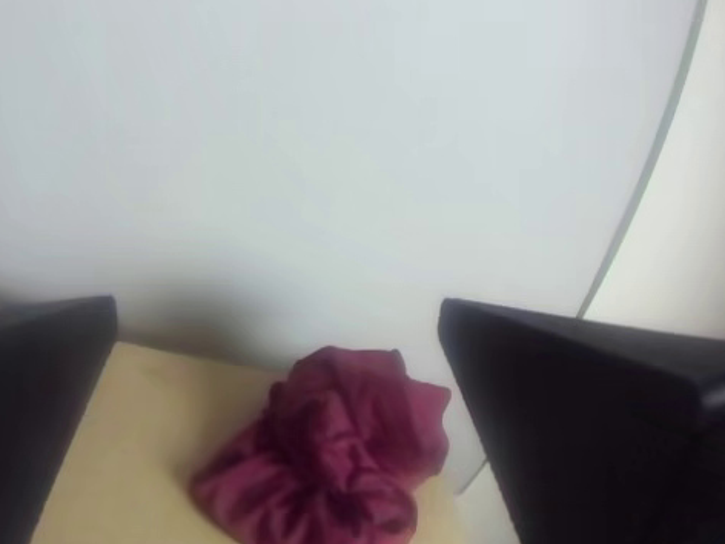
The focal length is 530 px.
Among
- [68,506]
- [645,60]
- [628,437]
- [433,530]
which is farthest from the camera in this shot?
[645,60]

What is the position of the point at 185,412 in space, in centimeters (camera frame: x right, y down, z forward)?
(-17.0, 14.5, 49.4)

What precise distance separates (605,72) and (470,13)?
0.704ft

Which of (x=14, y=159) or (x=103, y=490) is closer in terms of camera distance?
(x=103, y=490)

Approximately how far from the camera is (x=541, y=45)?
574 millimetres

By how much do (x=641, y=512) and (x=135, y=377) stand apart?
0.528m

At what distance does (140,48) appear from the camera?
492 mm

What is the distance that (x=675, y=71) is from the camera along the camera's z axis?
2.052ft

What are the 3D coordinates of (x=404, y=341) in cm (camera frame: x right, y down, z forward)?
(6.3, 10.3, 76.9)

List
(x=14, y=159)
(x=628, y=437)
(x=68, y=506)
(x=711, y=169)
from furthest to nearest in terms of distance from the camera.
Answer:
(x=711, y=169), (x=14, y=159), (x=68, y=506), (x=628, y=437)

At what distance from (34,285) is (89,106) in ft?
0.893

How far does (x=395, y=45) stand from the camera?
543 millimetres

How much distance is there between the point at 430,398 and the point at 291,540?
16.8cm

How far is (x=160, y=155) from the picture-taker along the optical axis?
1.841ft

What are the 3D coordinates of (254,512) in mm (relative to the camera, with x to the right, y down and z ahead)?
(-80, 200, 395)

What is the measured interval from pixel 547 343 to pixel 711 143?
848 mm

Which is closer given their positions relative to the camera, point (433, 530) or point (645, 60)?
point (433, 530)

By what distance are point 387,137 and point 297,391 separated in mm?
311

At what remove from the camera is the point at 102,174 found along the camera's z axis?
558 mm

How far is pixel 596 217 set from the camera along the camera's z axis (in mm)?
721

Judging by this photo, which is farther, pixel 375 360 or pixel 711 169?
pixel 711 169

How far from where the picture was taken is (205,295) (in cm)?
67.0

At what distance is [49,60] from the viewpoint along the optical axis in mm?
475
